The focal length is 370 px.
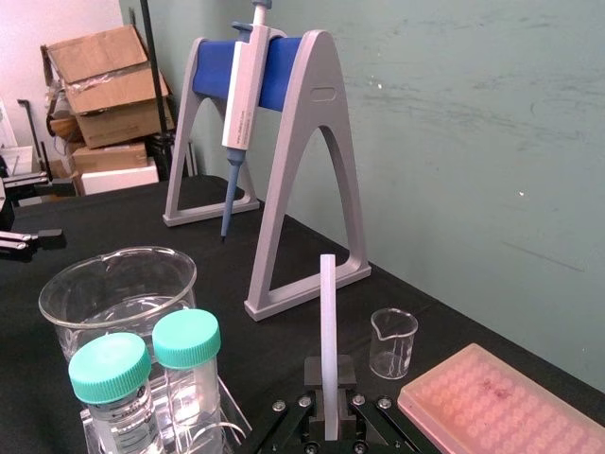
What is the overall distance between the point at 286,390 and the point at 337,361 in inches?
6.88

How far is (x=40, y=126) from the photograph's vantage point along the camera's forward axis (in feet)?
7.280

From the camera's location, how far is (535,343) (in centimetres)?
61.2

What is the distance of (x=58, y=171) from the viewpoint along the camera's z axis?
231.3 cm

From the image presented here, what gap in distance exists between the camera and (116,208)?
0.668m

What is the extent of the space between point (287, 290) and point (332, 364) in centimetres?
26.4

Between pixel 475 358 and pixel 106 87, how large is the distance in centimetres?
176.7

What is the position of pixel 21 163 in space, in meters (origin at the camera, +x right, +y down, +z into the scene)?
(-0.922, -0.226, 1.193)

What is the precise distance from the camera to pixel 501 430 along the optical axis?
21.9 centimetres

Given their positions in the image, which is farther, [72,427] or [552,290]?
[552,290]

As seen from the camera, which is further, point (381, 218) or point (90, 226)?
point (381, 218)

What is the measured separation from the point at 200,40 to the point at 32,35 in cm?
222.8

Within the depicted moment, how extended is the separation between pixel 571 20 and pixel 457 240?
362 millimetres

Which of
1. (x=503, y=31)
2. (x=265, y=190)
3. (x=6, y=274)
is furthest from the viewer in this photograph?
(x=265, y=190)

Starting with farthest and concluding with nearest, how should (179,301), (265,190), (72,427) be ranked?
(265,190) → (72,427) → (179,301)

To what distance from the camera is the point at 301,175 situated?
1056 millimetres

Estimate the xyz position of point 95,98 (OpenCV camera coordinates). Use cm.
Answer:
(-88.4, -56.4, 155.1)

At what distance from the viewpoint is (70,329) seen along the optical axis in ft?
0.667

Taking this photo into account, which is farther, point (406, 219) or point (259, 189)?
point (259, 189)

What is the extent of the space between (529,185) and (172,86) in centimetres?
169.6

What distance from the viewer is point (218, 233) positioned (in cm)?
57.7

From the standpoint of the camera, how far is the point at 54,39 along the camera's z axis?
2111 mm

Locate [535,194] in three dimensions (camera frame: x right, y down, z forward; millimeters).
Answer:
(342, -58, 551)
